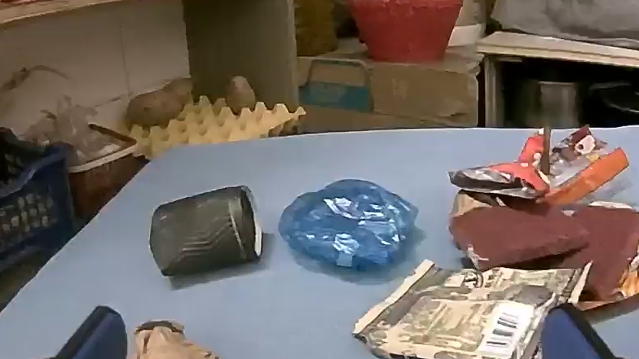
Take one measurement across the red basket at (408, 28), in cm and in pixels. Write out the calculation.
Real size ~ 18.5 cm
Edge pixels: (358, 28), (453, 28)
Apparent size = 453 - 358 = 95 px
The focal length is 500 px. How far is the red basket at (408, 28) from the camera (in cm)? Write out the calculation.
Depth = focal length * real size / apparent size = 500 * 18.5 / 95 = 97.4 cm
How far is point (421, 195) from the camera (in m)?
0.458
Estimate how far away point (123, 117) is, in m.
0.903
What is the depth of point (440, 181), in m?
0.484
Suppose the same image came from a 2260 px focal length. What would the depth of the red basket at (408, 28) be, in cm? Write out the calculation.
Depth = focal length * real size / apparent size = 2260 * 18.5 / 95 = 440.1 cm
